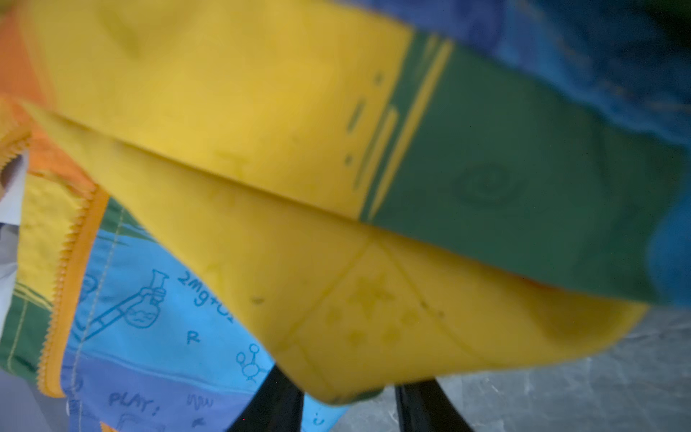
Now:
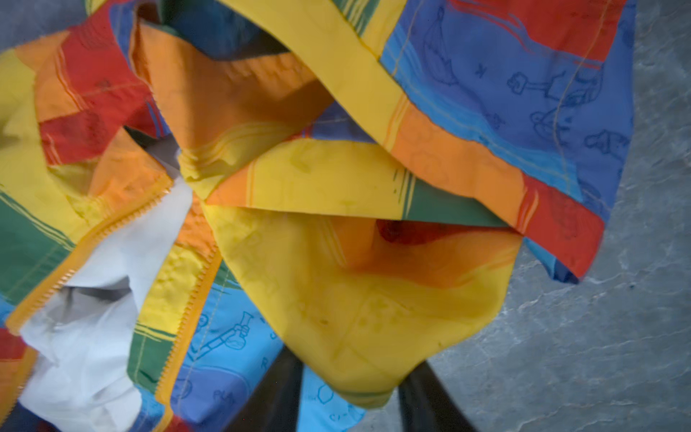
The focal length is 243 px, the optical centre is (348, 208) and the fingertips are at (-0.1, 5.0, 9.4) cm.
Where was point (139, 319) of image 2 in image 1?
[18, 276]
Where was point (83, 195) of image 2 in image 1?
out of view
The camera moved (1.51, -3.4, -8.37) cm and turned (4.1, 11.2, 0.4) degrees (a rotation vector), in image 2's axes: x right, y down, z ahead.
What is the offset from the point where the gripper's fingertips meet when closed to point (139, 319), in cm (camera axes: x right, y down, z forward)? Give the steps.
Match in image 1: (18, 276)
Lens distortion: small
Without the rotation = (18, 276) rotated by (-4.1, -11.2, -0.4) degrees = (-184, 331)
Shift in x = -184 - 139 = -323 px
Pixels from centre = -184 - 348 = -532 px
Depth = (focal length × move right - pixels from centre × move ahead) / shift = (243 × 1.51 - (-532) × (-8.37)) / (-323) = (366.93 - 4452.84) / (-323) = -4085.91 / (-323) = 12.6 cm
Right of the camera ≈ -10.9 cm
Down from the camera ≈ 5.4 cm
From the fingertips = (right, down, depth) - fingertips = (-10.9, 5.4, 12.6) - (-0.1, 5.0, 9.4) = (-10.8, 0.4, 3.2) cm
Between the fingers? no
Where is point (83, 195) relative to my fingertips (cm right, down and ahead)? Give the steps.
Match in image 1: out of view, so can't triangulate
Estimated depth ≈ 13.7 cm
Right of the camera = (x - centre x) × depth / focal length = (83 - 348) × 13.7 / 243 = -14.9 cm
Down from the camera = (y - centre y) × depth / focal length = (195 - 208) × 13.7 / 243 = -0.7 cm
From the fingertips = (right, down, depth) - fingertips = (-14.9, -0.7, 13.7) - (-0.1, 5.0, 9.4) = (-14.8, -5.7, 4.3) cm
Between the fingers? no
